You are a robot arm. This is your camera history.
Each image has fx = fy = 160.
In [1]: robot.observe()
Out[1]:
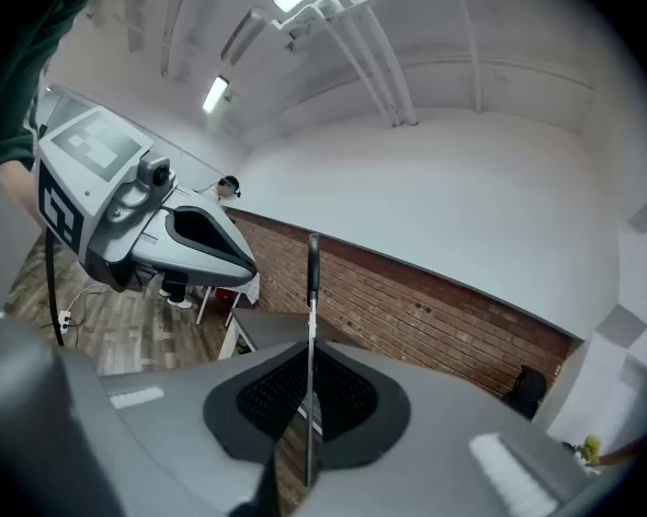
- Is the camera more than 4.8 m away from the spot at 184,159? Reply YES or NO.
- NO
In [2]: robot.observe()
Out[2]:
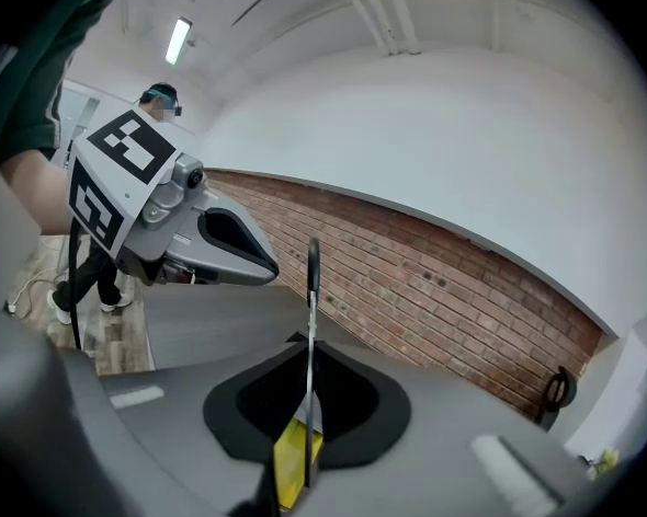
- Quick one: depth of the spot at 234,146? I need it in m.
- 1.68 m
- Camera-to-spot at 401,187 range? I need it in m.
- 0.70 m
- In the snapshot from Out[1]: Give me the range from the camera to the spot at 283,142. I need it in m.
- 2.76 m
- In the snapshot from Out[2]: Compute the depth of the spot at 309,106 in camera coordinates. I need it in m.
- 1.11 m
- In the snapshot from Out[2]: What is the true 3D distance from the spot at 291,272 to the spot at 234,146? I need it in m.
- 1.81 m
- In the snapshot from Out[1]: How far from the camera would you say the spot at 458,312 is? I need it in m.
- 0.88 m
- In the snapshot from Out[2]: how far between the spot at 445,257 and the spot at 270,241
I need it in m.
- 1.15 m
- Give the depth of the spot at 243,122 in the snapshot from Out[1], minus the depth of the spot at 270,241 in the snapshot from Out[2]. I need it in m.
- 1.48 m
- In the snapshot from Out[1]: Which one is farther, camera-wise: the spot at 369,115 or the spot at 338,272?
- the spot at 369,115
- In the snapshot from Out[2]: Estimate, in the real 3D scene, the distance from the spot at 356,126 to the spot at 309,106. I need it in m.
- 0.60 m
